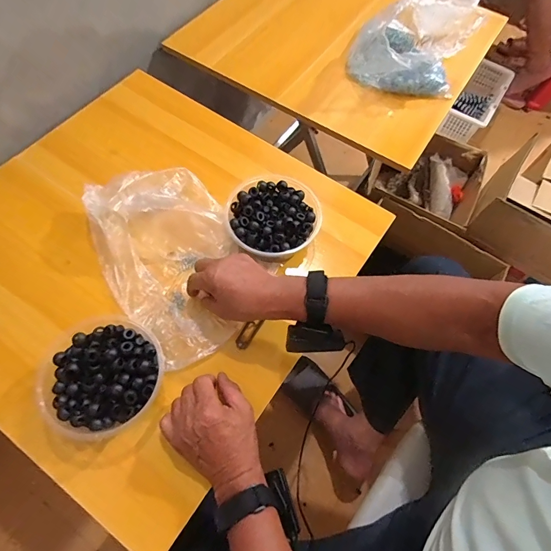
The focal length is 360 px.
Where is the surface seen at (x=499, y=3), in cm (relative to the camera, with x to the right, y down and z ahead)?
(119.7, -145.6, 193.8)

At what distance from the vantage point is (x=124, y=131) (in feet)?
2.190

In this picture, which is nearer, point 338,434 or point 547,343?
point 547,343

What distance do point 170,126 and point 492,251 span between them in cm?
81.3

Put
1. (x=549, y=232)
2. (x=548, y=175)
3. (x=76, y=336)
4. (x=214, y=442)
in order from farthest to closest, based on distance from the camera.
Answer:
(x=548, y=175), (x=549, y=232), (x=76, y=336), (x=214, y=442)

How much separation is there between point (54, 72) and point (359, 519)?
87.5 centimetres

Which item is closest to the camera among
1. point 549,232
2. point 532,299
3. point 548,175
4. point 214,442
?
point 532,299

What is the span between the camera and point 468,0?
84.9 cm

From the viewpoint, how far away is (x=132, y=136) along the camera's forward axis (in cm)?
66.6

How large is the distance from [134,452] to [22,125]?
569 millimetres

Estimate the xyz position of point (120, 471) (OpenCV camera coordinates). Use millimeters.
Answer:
(-189, 239, 432)

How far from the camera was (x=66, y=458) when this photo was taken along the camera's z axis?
0.435 metres

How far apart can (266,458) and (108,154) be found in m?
0.776

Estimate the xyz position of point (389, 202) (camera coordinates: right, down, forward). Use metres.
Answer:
(0.306, -0.194, 0.961)

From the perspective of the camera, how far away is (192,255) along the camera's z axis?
0.553 meters

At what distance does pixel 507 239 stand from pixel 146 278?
0.837 m

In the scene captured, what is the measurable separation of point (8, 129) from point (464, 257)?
40.03 inches

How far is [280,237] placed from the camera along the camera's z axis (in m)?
0.536

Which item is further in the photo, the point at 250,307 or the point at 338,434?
the point at 338,434

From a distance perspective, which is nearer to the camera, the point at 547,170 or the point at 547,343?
the point at 547,343

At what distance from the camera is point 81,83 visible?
68.0 centimetres

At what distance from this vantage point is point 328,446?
35.61 inches

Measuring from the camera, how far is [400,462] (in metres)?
0.558
